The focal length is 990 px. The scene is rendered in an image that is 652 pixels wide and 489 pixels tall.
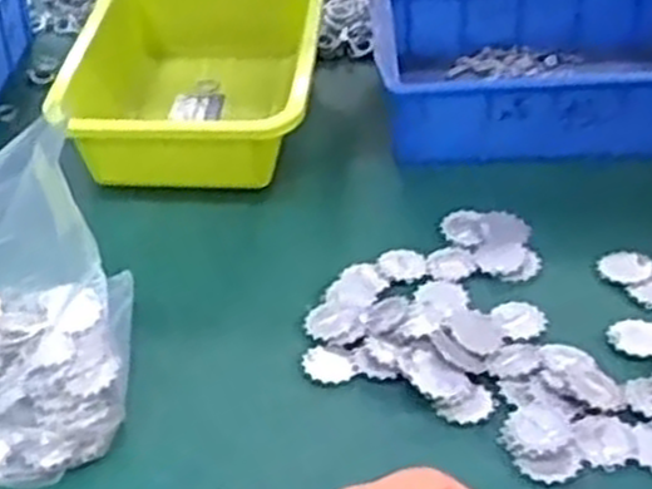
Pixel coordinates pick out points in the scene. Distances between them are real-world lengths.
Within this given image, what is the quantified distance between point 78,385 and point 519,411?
0.811ft

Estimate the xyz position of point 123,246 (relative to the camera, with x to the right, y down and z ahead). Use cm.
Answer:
(-14.3, 0.1, 68.8)

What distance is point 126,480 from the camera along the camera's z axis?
541 millimetres

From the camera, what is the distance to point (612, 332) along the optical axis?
62.7 centimetres

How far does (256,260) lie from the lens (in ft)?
2.271

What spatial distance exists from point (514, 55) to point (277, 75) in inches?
7.87

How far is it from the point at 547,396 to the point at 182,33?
1.701ft

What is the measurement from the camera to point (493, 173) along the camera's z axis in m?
0.770

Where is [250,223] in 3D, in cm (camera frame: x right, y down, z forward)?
(-5.6, -1.5, 72.4)

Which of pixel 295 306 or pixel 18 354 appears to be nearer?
pixel 18 354

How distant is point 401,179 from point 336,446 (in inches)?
9.96

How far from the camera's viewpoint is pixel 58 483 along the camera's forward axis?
0.543 metres

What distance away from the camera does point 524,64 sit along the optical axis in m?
0.851

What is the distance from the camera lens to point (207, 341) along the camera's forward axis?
24.51 inches

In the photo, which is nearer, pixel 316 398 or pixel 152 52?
pixel 316 398

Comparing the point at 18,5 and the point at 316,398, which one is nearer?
the point at 316,398

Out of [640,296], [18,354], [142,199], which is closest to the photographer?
[18,354]

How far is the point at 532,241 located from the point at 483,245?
31 millimetres

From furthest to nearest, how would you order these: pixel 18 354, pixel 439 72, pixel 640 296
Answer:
1. pixel 439 72
2. pixel 640 296
3. pixel 18 354

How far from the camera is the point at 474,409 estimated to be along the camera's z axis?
1.903ft

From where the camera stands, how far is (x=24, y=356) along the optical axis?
0.550 m

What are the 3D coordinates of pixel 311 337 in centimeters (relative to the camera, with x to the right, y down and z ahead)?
(-1.0, 5.9, 63.0)

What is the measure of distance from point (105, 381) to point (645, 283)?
13.51 inches
